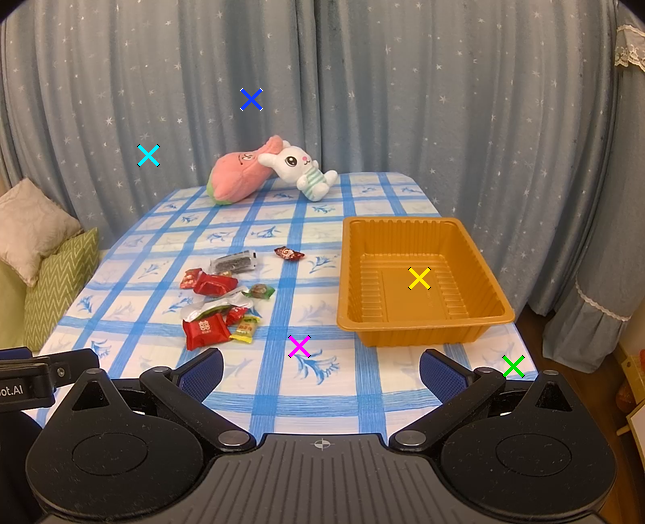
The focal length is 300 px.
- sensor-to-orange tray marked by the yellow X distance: 47.1 centimetres
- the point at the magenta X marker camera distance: 37.7 centimetres
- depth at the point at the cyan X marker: 88.8 centimetres
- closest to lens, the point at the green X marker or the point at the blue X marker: The point at the green X marker
